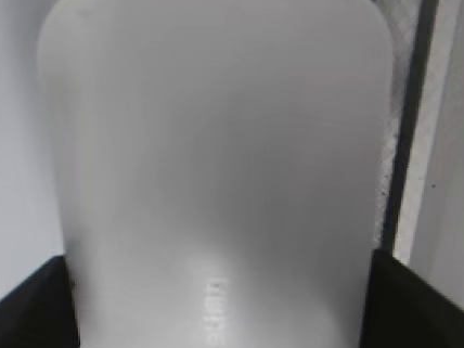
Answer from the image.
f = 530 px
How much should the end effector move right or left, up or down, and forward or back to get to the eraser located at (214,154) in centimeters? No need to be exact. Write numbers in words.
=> Zero centimetres left / four centimetres up / one centimetre back.
